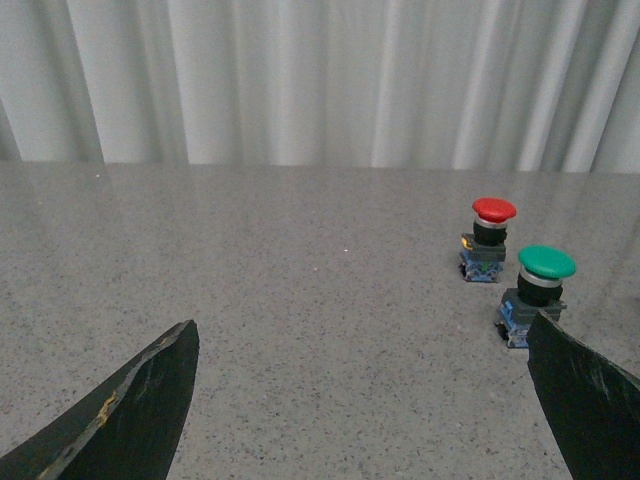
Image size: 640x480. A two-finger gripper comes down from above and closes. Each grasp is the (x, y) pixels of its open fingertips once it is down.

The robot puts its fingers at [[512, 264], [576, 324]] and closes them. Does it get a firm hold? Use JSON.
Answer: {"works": true}

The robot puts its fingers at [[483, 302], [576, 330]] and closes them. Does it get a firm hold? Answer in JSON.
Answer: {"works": false, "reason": "misses"}

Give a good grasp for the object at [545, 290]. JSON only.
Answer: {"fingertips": [[495, 278], [581, 304]]}

